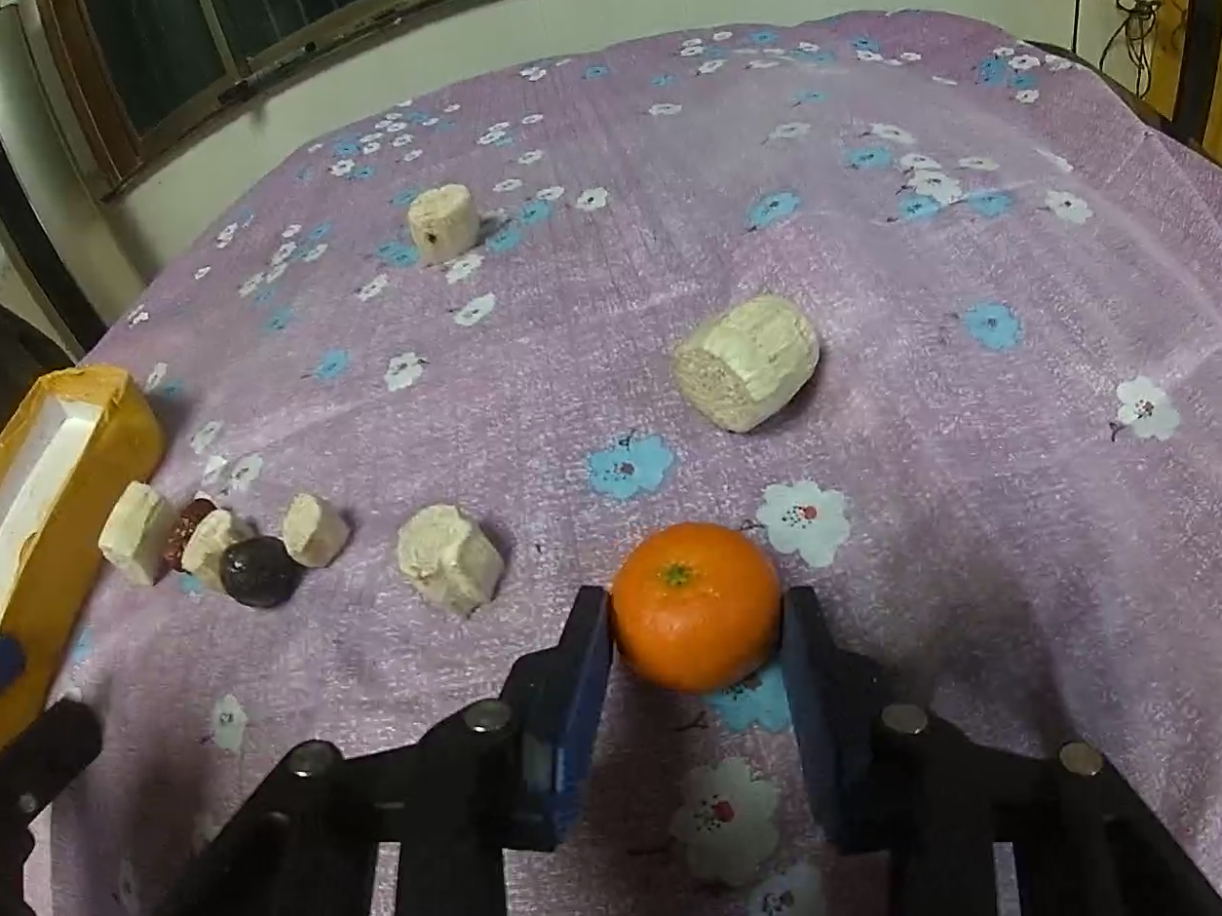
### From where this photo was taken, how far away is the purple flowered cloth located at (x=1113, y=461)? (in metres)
0.128

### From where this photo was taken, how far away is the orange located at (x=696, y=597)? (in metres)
0.105

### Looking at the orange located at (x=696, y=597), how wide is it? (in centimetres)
3.2

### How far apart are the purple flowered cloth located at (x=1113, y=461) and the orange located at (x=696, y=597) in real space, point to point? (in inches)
4.4

